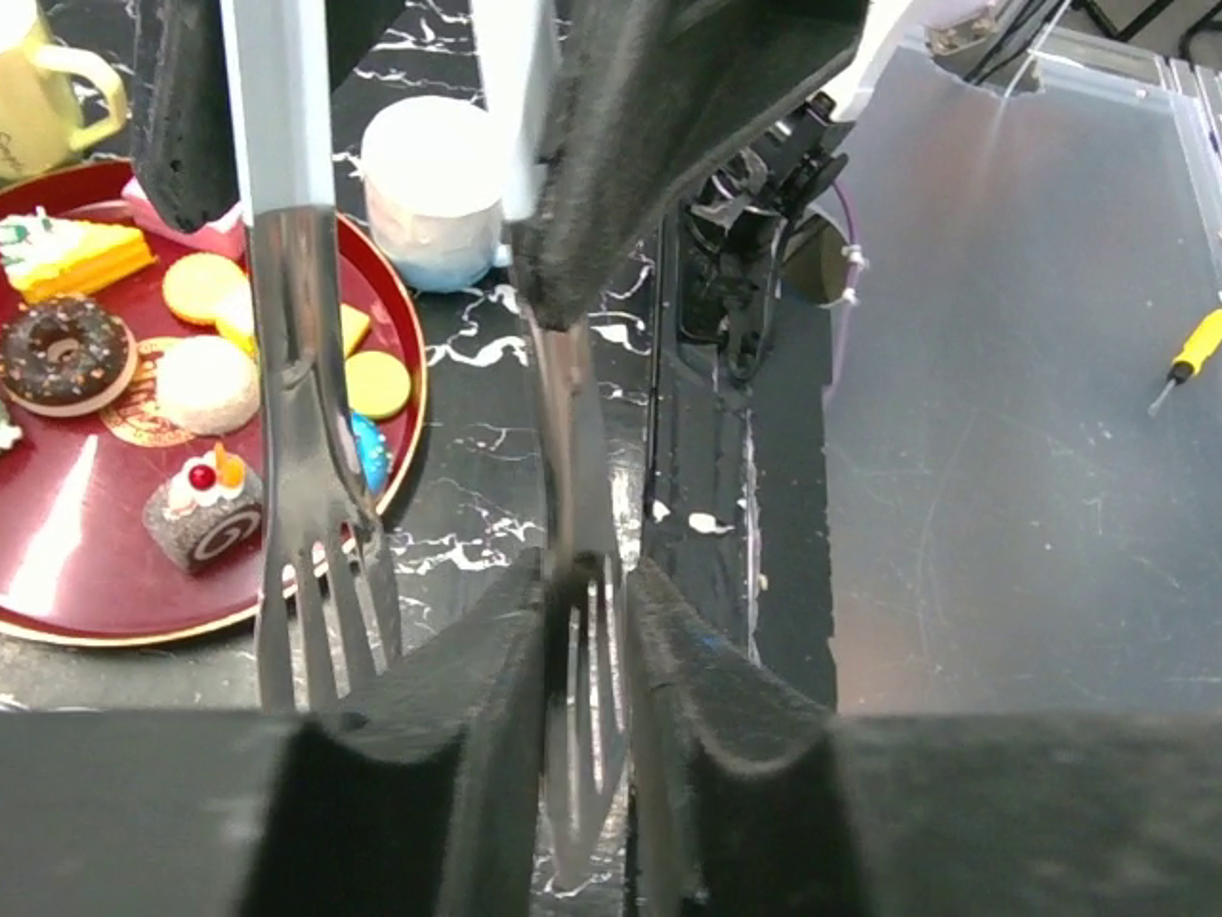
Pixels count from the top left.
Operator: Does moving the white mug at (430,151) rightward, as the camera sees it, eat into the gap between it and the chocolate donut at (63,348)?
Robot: No
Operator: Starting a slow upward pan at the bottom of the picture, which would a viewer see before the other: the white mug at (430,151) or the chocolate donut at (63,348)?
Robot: The chocolate donut
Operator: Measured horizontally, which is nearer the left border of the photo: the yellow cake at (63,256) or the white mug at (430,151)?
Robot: The yellow cake
